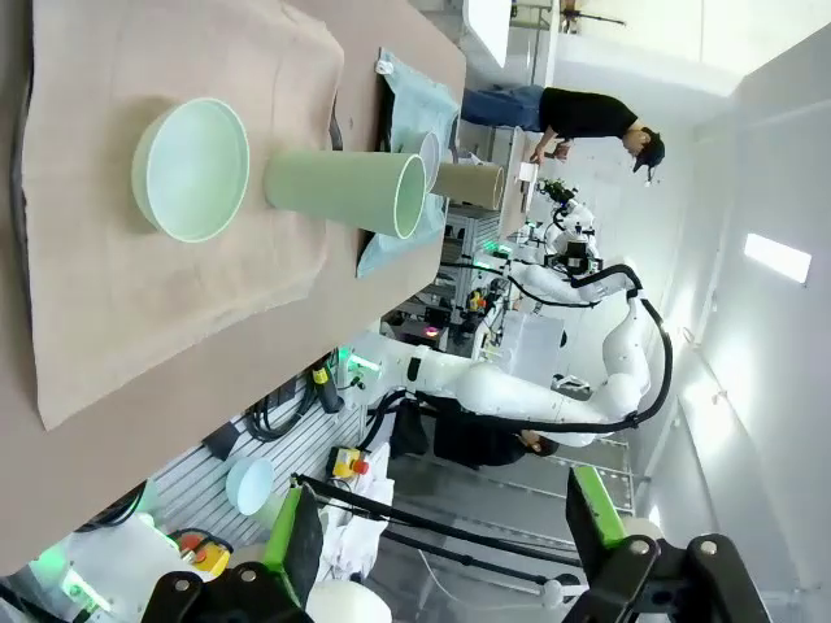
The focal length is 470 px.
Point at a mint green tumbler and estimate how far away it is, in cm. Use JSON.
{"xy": [370, 191], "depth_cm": 44.2}
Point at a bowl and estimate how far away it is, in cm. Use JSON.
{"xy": [191, 152], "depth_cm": 34.9}
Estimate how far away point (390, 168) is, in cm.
44.9
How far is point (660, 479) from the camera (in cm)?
346.7
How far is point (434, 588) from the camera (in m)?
2.601
